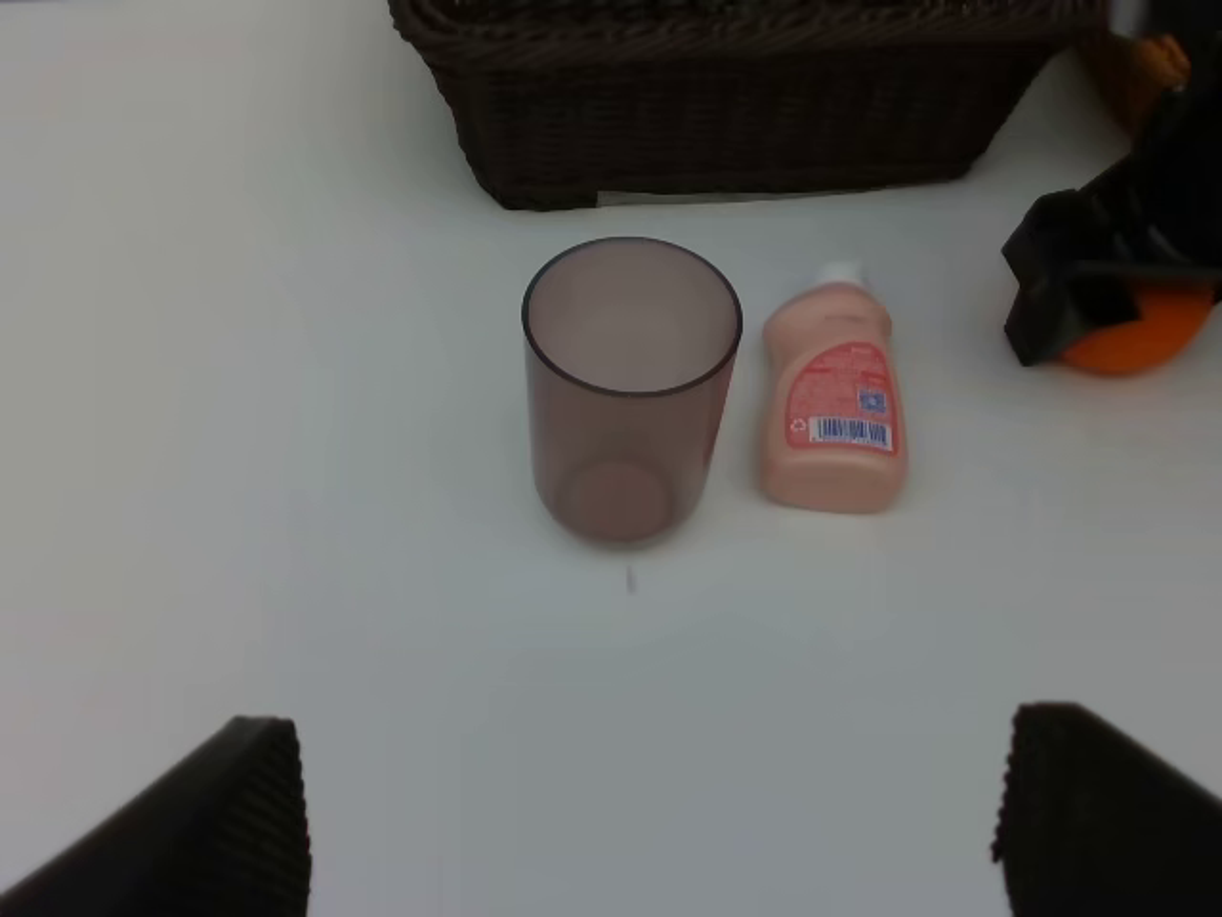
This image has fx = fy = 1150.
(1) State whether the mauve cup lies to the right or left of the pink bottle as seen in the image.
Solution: Left.
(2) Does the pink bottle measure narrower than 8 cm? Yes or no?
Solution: Yes.
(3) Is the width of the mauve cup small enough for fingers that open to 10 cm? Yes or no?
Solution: Yes.
